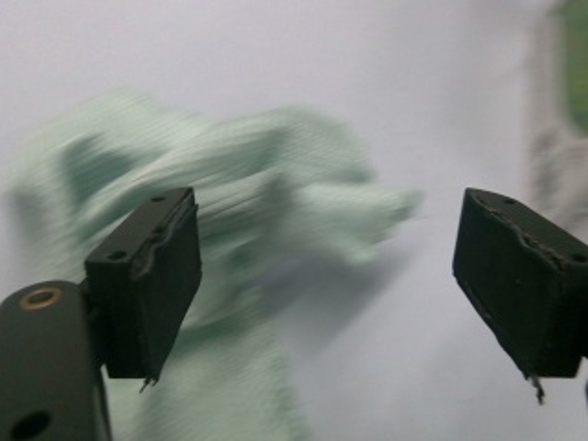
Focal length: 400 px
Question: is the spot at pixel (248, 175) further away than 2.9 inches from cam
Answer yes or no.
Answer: Yes

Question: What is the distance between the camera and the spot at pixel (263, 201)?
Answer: 5 inches

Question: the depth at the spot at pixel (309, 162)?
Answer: 6 inches

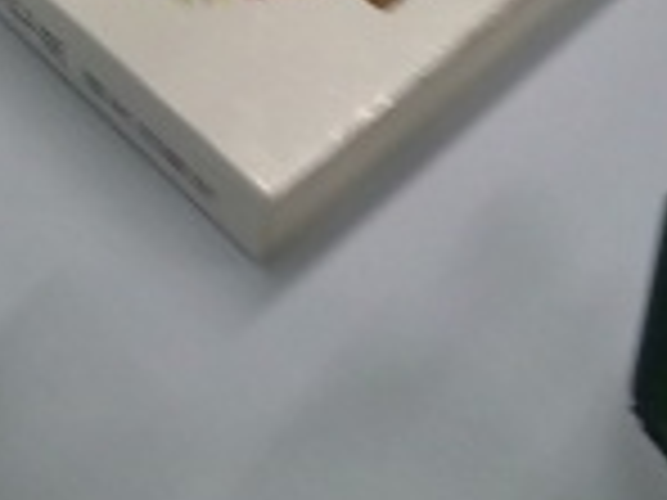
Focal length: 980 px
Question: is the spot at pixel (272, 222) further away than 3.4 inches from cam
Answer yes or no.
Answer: Yes

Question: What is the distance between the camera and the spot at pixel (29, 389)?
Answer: 4 inches

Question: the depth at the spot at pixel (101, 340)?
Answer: 5 inches

